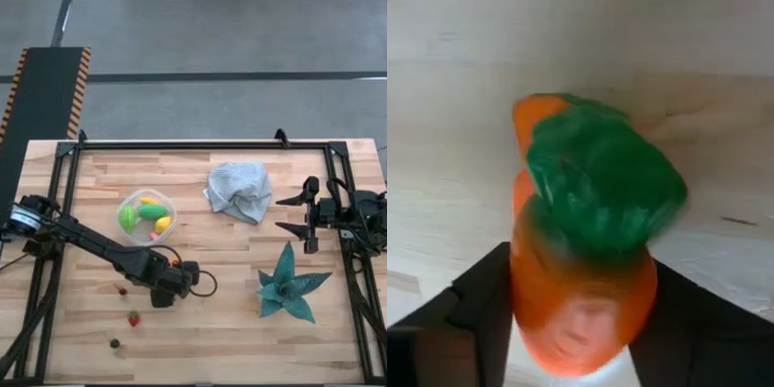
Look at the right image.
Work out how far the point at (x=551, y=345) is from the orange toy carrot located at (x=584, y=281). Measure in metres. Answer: 0.022 m.
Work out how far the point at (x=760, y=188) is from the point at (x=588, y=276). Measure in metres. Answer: 0.062 m.
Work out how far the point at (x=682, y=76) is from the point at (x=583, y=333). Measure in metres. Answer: 0.070 m.
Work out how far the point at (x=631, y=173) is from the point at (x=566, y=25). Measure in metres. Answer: 0.049 m.
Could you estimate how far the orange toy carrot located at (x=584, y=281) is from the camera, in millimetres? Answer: 76 mm.
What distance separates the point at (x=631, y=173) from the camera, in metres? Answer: 0.076 m.
